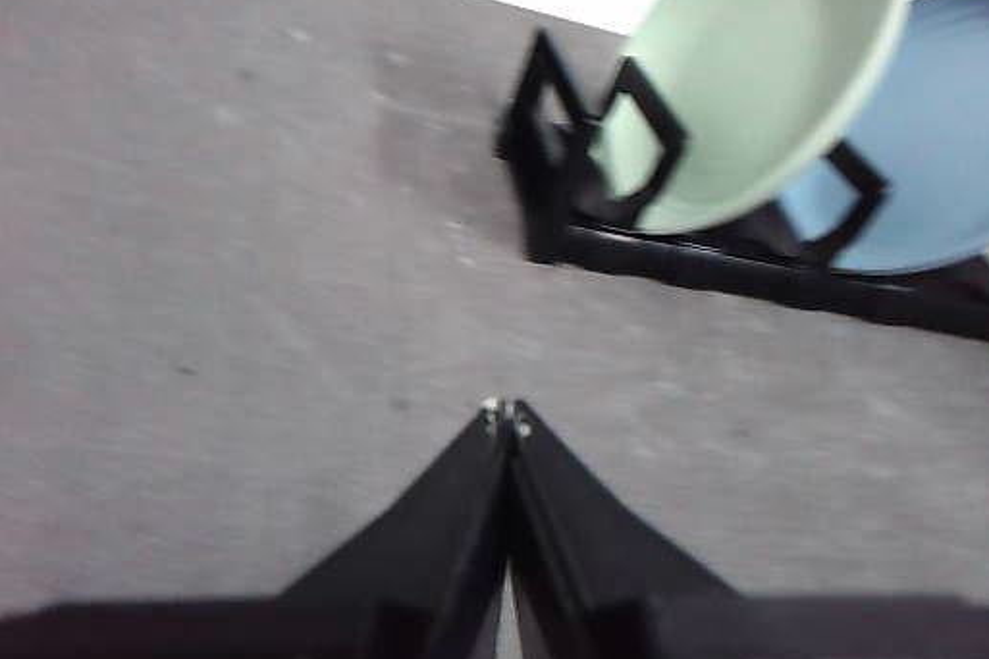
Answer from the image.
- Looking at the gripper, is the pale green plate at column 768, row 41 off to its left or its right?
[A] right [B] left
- [A]
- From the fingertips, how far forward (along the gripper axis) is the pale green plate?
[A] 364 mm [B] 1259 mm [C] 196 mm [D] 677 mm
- [A]
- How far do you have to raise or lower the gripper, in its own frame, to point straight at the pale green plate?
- 14 mm up.
